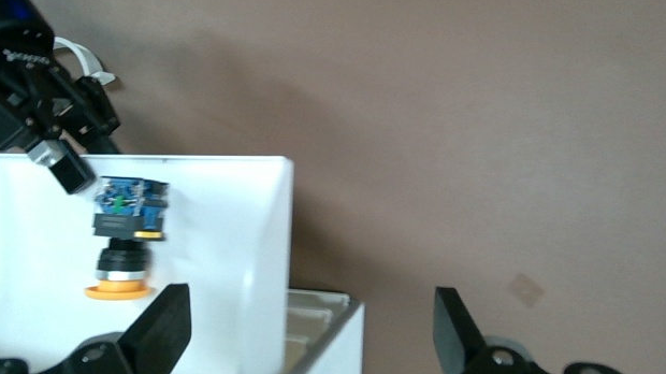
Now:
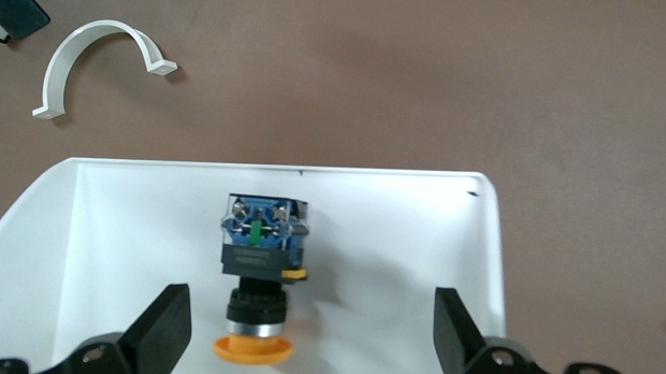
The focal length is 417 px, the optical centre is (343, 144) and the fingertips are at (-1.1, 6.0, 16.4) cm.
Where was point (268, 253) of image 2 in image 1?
[125, 219]
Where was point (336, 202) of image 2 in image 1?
[191, 182]
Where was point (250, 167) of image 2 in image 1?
[128, 157]
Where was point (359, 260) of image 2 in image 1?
[204, 225]
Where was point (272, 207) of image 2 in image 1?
[130, 185]
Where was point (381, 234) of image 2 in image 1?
[221, 206]
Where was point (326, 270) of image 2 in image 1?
[180, 234]
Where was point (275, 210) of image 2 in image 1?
[133, 187]
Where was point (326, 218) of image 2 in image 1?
[182, 195]
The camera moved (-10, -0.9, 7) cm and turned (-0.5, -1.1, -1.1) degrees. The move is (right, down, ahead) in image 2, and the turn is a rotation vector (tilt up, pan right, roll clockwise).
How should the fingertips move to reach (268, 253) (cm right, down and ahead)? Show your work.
Match in image 1: (125, 219)
Lens distortion: small
With the camera's turn undone = (125, 219) rotated by (0.5, 1.1, 1.1) degrees = (134, 210)
Shift in x = 134 - 268 = -134 px
Pixels from centre = 134 - 343 = -209 px
Depth = (focal length * move right - pixels from centre * move ahead) / shift = (417 * (-10) - (-209) * 7) / (-134) = (-4170 - (-1463)) / (-134) = -2707 / (-134) = 20.2 cm
Right of the camera = (x - centre x) * depth / focal length = (268 - 343) * 20.2 / 417 = -3.6 cm
Down from the camera = (y - centre y) * depth / focal length = (253 - 144) * 20.2 / 417 = 5.3 cm
From the fingertips = (right, down, depth) - fingertips = (-3.6, 5.3, 20.2) - (-1.1, 6.0, 16.4) = (-2.5, -0.7, 3.8) cm
Between the fingers? no
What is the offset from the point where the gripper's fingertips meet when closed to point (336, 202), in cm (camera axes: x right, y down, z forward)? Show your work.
Match in image 1: (191, 182)
Lens distortion: small
With the camera's turn undone = (191, 182) rotated by (0.5, 1.1, 1.1) degrees = (199, 175)
Shift in x = 199 - 336 = -137 px
Pixels from centre = 199 - 343 = -144 px
Depth = (focal length * move right - pixels from centre * move ahead) / shift = (417 * (-10) - (-144) * 7) / (-137) = (-4170 - (-1008)) / (-137) = -3162 / (-137) = 23.1 cm
Right of the camera = (x - centre x) * depth / focal length = (336 - 343) * 23.1 / 417 = -0.4 cm
Down from the camera = (y - centre y) * depth / focal length = (202 - 144) * 23.1 / 417 = 3.2 cm
From the fingertips = (right, down, depth) - fingertips = (-0.4, 3.2, 23.1) - (-1.1, 6.0, 16.4) = (0.7, -2.8, 6.7) cm
Between the fingers? no
